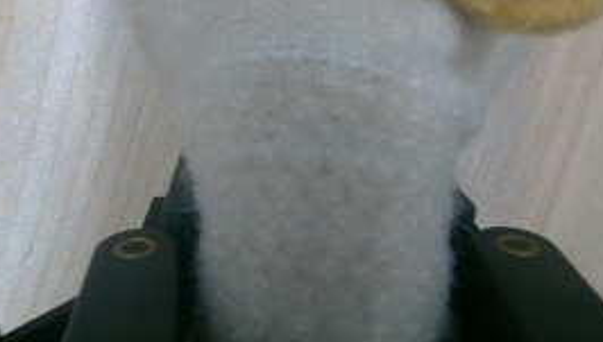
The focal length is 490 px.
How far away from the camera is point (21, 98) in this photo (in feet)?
0.358

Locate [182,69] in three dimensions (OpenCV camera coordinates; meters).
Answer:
(-0.021, -0.018, 0.086)

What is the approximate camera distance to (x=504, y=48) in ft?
0.380

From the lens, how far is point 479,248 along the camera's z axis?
7.8cm

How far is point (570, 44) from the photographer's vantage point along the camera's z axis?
0.405 ft

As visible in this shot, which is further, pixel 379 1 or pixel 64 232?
pixel 64 232

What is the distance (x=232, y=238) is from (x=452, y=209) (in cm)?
3.6

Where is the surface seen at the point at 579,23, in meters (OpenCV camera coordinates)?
(0.066, -0.035, 0.123)

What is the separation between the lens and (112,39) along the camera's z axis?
0.112 m

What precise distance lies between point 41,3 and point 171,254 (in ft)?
0.250

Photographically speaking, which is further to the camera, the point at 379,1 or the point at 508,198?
the point at 508,198

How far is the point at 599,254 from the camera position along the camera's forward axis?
0.397 feet

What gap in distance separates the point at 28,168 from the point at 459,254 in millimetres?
93

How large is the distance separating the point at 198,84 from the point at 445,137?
0.041 metres

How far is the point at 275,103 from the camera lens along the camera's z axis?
0.244ft

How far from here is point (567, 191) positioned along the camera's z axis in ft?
0.397

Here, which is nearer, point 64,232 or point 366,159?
point 366,159

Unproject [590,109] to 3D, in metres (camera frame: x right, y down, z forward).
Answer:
(0.069, -0.015, 0.123)

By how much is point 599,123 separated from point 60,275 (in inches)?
5.18

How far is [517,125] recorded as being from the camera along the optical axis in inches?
4.75
